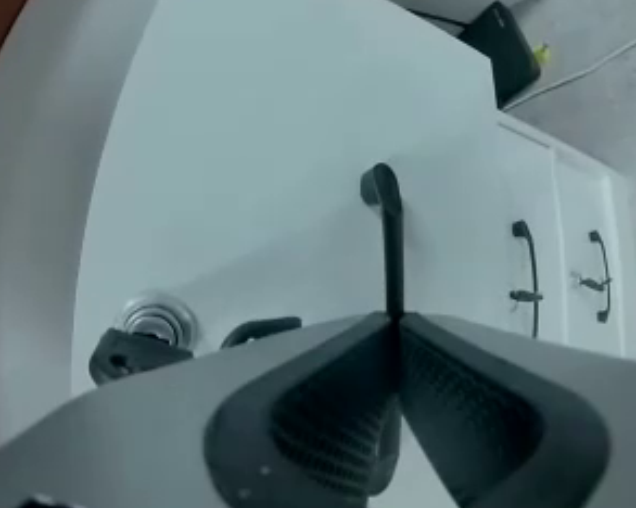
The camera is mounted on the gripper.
Prompt: what depth is the spot at pixel column 311, row 370 at
Roughly is fine.
Response: about 9 cm

Prompt: Between the spot at pixel column 619, row 137 and the spot at pixel column 541, row 22, how far is it? Roughly is fine.
Response: about 35 cm

Prompt: What distance is the spot at pixel column 541, row 22 from the camera at? Roughly is fine.
Response: about 48 cm

Prompt: What is the true 3D distance from the spot at pixel column 624, row 153 to the spot at pixel column 563, row 57? Roughly is fine.
Response: about 27 cm

Prompt: Distance from camera: which is greater, the spot at pixel column 563, row 57 or the spot at pixel column 624, row 153?
Response: the spot at pixel column 563, row 57

Prompt: What's the depth to the spot at pixel column 611, row 148? Roughly is fine.
Response: about 38 cm

Prompt: I want to know how far the spot at pixel column 441, row 385 is from the camera. Roughly is fine.
Response: about 9 cm

